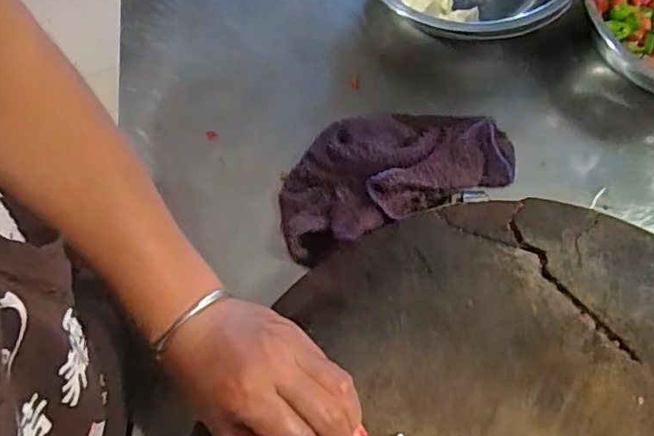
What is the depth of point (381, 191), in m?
0.42
